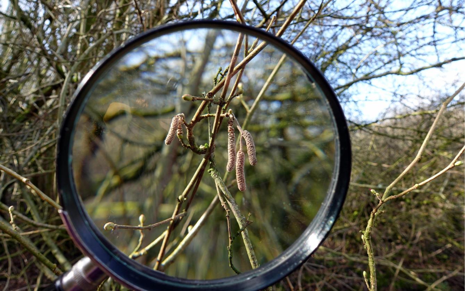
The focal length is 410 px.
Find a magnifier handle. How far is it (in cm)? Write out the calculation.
Location: (79, 277)
Opposite edges: (45, 289), (101, 270)
Apparent size = sqrt((101 - 45)**2 + (289 - 270)**2) = 59 px
Physical size ~ 1.7 cm
Depth = focal length * physical size / apparent size = 410 * 1.7 / 59 = 11.8 cm
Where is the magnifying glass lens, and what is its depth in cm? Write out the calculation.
Location: (186, 165)
Opposite edges: (71, 165), (337, 137)
Apparent size = sqrt((337 - 71)**2 + (165 - 137)**2) = 267 px
Physical size ~ 9.5 cm
Depth = focal length * physical size / apparent size = 410 * 9.5 / 267 = 14.6 cm
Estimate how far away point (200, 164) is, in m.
0.15
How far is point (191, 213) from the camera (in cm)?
15.8
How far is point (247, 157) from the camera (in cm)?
13.8
